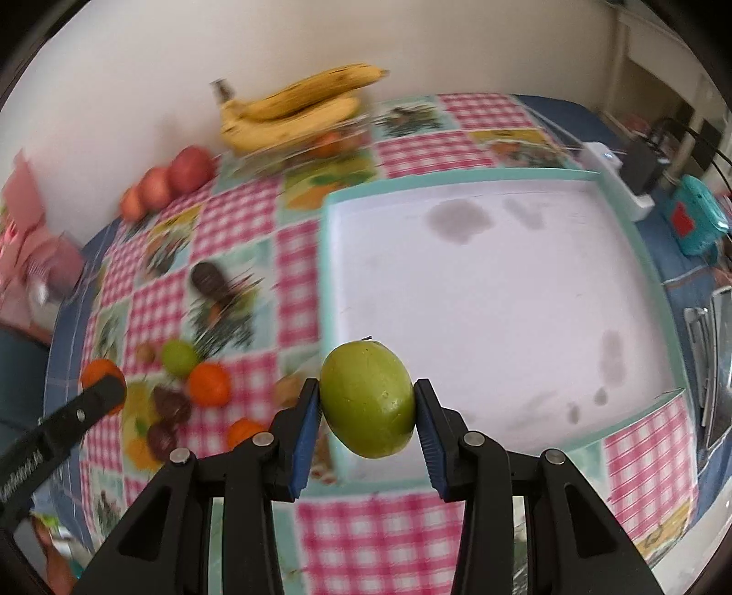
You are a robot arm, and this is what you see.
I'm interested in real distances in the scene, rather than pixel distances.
Kindly provide the distance between the point at (189,158) and the point at (284,284).
Answer: About 0.290 meters, straight-line.
What is the true 3D distance from the point at (375,343) to the point at (491,330)?
Answer: Approximately 0.118 meters.
Depth-wise, which is further back, the point at (189,158) or the point at (375,343)?
Answer: The point at (189,158) is further away.
What distance separates the point at (389,322) from the camera?
Answer: I'd estimate 0.206 meters.
Guess how far the point at (284,284) is from the lens.
Answer: It's 0.245 meters away.
Range to the point at (160,340)?
Answer: Around 0.255 meters.
When you look at this photo, can you tell me which of the two, the point at (491,330) or the point at (243,483), is positioned farther away from the camera that took it?
Answer: It would be the point at (491,330).
